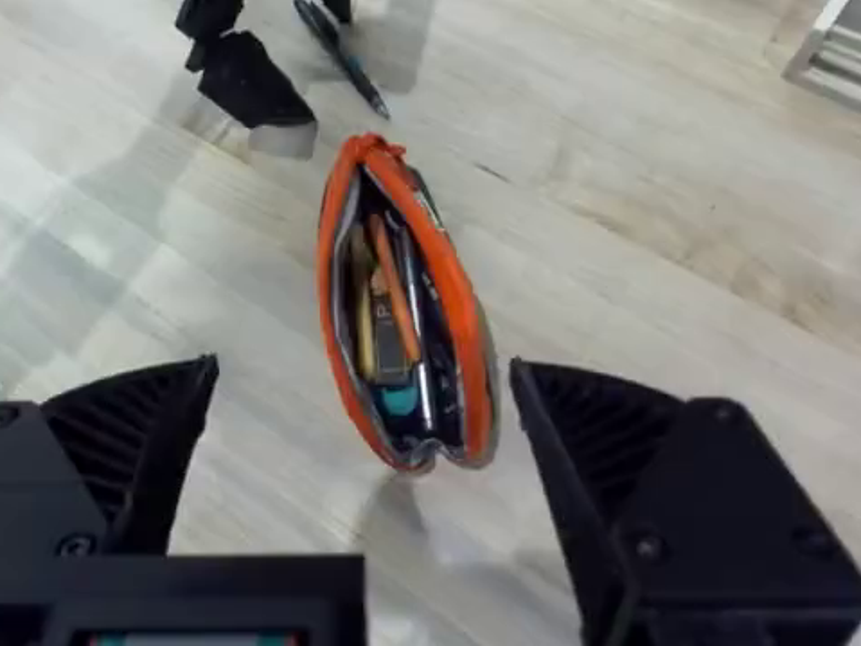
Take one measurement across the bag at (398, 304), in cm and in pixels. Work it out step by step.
Physical size ≈ 21.3 cm
Edge pixels: (361, 136), (433, 459)
Size in the image = √((433 − 361)² + (459 − 136)²) = 331 px
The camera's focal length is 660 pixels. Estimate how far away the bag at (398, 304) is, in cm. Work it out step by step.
Depth = focal length × physical size / size in the image = 660 × 21.3 / 331 = 42.5 cm
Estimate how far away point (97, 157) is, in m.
0.564
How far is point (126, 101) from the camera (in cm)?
57.6
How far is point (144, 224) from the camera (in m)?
0.538
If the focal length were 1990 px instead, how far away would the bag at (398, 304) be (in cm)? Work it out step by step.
Depth = focal length × physical size / size in the image = 1990 × 21.3 / 331 = 128.1 cm
